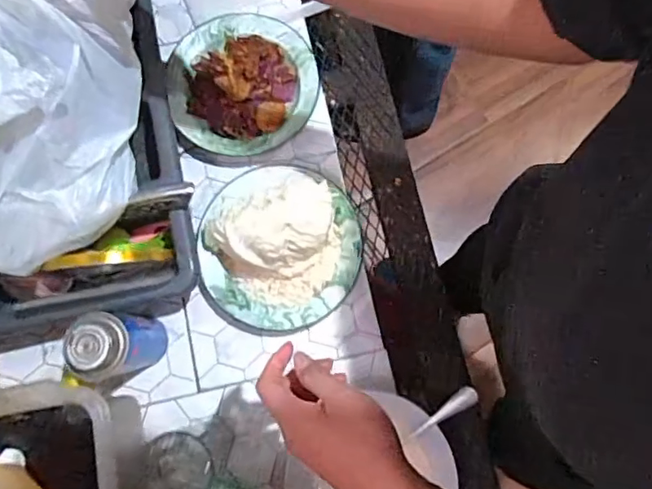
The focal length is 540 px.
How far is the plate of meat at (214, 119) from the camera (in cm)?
76.4
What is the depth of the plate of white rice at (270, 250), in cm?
68.1
